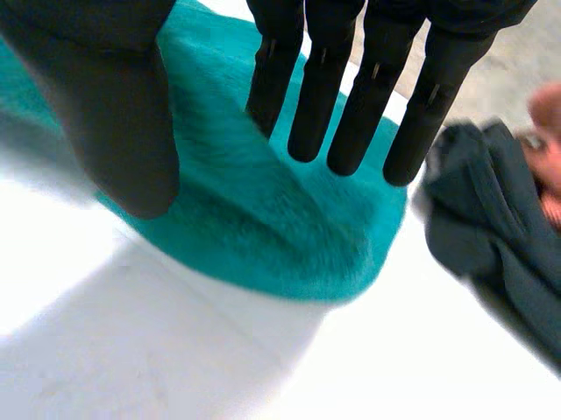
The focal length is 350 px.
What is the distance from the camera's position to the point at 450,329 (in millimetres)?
182

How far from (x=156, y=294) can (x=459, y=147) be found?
0.910ft

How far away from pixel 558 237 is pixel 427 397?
120 mm

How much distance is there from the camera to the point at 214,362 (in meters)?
0.114

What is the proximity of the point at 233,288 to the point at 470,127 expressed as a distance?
0.914 ft

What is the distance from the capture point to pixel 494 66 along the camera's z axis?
503mm

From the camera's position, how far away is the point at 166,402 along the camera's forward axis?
0.100 metres

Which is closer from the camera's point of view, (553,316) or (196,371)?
(196,371)

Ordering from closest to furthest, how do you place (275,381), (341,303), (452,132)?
1. (275,381)
2. (341,303)
3. (452,132)

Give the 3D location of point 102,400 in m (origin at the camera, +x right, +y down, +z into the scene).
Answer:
(-0.048, 0.053, 0.093)

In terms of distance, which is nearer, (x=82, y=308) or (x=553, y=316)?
(x=82, y=308)

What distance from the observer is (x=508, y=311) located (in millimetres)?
209

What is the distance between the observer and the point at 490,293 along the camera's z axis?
0.704 feet

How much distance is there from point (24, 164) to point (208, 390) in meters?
0.111

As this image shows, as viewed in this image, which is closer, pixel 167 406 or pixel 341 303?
pixel 167 406

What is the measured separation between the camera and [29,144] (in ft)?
0.464

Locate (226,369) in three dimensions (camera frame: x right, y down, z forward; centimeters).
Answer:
(-1.7, 5.4, 11.4)

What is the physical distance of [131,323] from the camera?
0.364 ft

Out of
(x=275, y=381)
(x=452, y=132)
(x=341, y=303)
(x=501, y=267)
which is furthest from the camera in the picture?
(x=452, y=132)

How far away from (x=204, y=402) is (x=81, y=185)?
96 millimetres

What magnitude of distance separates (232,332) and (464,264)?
0.512 ft

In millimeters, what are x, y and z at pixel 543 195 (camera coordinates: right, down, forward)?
(153, -7, 197)

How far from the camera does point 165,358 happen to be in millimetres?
108
